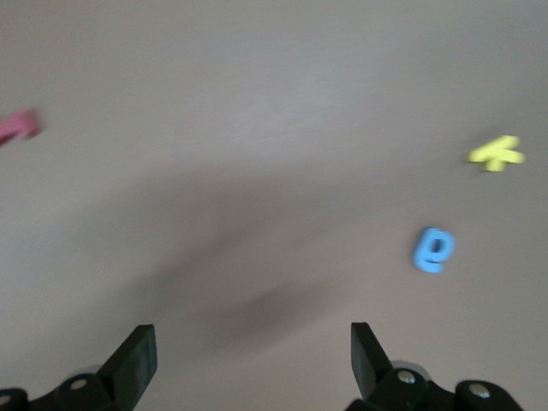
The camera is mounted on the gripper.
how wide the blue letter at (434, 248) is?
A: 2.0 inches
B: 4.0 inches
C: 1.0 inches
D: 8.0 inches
C
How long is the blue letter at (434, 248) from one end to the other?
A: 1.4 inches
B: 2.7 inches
A
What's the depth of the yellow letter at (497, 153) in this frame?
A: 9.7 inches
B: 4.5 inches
A
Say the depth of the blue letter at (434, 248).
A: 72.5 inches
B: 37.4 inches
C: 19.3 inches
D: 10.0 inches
D
